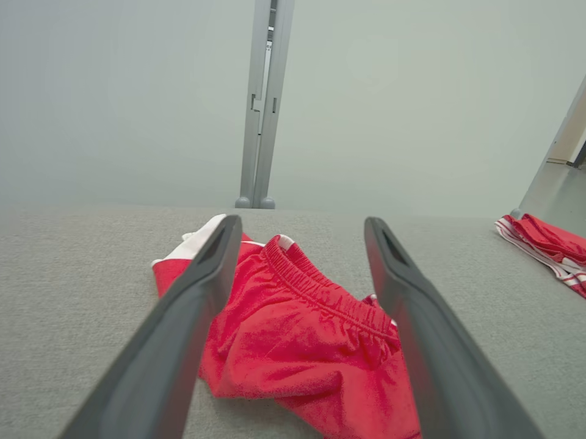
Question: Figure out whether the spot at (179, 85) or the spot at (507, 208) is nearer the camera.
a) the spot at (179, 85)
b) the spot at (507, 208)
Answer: a

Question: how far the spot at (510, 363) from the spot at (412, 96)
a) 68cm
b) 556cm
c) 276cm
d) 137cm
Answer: a

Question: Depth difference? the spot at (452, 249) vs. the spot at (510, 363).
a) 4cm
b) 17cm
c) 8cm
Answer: b

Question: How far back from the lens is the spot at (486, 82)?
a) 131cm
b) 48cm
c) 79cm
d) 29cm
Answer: c

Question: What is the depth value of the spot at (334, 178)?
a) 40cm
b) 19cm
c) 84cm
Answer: c

